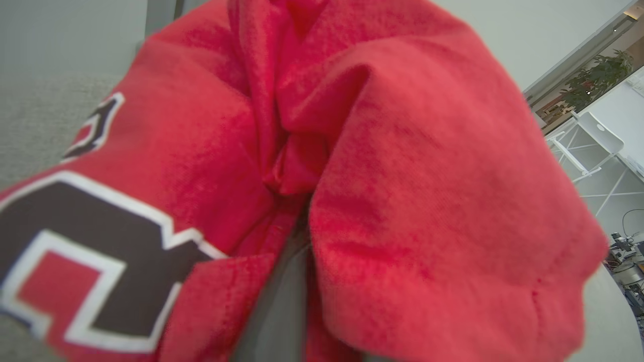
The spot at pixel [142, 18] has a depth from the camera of 352 millimeters.
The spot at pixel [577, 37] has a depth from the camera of 630 millimeters.
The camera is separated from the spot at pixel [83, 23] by 329 millimeters.
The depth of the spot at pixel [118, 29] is 351 millimeters.
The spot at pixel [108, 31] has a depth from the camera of 349 millimeters.
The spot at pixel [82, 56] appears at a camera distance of 360 millimeters.
